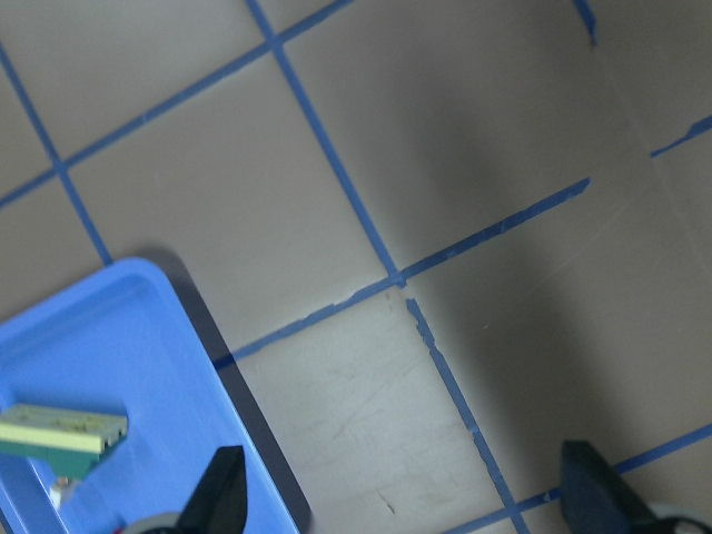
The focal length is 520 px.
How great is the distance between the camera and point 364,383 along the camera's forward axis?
474 millimetres

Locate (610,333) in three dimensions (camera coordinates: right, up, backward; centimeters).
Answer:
(21.7, -5.5, -44.6)

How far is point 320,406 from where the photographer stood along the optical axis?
1.578ft

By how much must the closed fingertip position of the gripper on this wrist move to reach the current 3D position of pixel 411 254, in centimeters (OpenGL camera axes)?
(3.4, 7.1, -29.9)

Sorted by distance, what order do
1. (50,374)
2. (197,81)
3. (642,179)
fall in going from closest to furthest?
(642,179) < (197,81) < (50,374)

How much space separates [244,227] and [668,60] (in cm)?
38.7

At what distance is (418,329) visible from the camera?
46.5 centimetres

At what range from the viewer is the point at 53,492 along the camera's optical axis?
1.573 feet

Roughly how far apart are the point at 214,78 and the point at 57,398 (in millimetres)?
348

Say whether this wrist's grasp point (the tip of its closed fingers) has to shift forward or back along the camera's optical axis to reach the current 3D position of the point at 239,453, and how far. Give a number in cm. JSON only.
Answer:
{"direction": "back", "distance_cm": 1.9}

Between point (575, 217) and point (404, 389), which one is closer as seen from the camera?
point (575, 217)

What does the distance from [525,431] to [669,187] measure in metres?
0.242

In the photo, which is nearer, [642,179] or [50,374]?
[642,179]

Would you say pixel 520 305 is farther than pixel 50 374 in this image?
No

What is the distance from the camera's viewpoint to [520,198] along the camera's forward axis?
0.445 meters

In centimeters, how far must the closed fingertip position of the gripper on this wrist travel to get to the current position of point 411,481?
34.8

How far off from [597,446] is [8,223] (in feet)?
1.936

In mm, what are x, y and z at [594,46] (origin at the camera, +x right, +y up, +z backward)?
(196, 185, -428)

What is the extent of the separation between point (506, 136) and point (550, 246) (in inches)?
4.01

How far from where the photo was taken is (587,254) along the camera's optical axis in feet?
1.451

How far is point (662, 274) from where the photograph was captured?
437mm

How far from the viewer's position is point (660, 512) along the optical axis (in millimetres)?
454

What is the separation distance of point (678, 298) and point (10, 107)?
63.2 centimetres

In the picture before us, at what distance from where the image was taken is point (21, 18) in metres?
0.482

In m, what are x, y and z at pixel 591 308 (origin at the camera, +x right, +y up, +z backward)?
(0.201, -0.034, -0.446)

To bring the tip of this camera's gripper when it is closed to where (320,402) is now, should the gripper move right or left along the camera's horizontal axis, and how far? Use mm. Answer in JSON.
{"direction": "left", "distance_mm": 48}

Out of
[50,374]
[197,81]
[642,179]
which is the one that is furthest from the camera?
[50,374]
